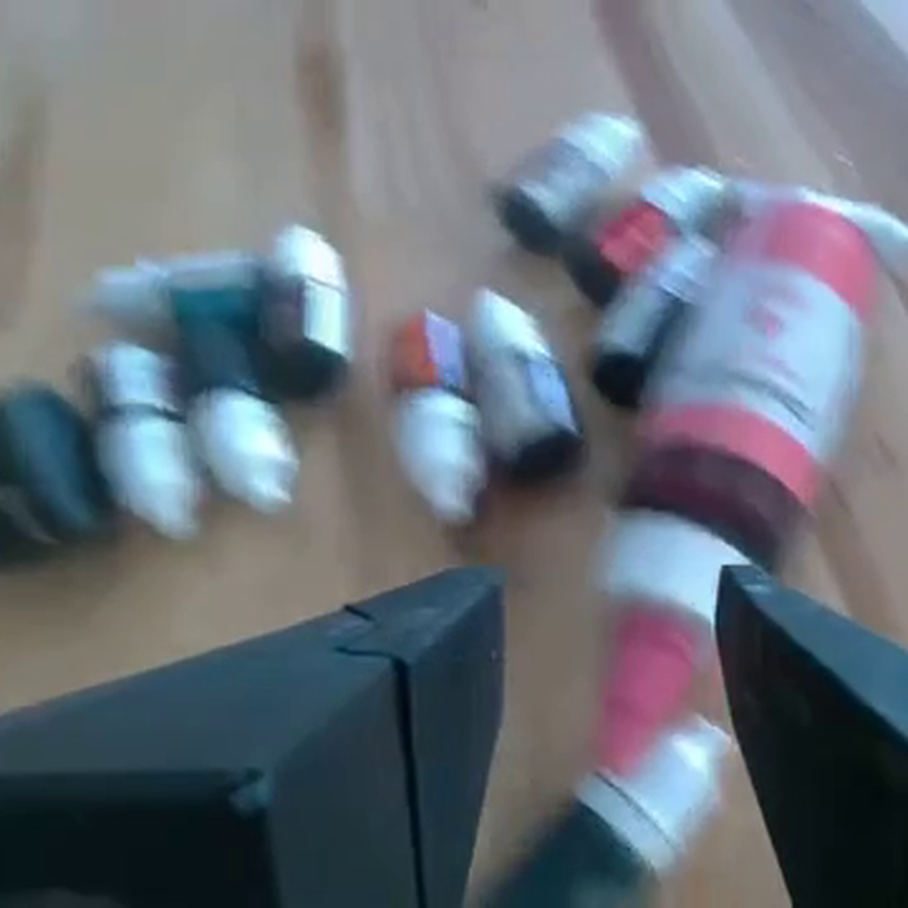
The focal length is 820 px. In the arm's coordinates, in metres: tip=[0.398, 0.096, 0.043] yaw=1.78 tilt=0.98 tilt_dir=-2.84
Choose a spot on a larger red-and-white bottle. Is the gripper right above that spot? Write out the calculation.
Larger red-and-white bottle: pixel (757, 354)
Spot straight below the gripper: (634, 682)
Error right in the picture ≈ 0.028 m
Error up in the picture ≈ 0.059 m
Picture right, in the arm's axes = (cos(yaw), sin(yaw)) = (cos(1.78), sin(1.78)) = (-0.208, 0.978)
Picture up, in the arm's axes = (-sin(yaw), cos(yaw)) = (-0.978, -0.208)
Move = error right · picture right + error up · picture up = 0.028 · (-0.208, 0.978) + 0.059 · (-0.978, -0.208) = (-0.064, 0.015) m
Goal = tip + move = (0.398, 0.096) + (-0.064, 0.015) = (0.334, 0.111) m
Length of the move = √((-0.064)² + 0.015²) = 0.066 m
Lined up (within 0.02 m)? 0.066 ≥ 0.02, so no
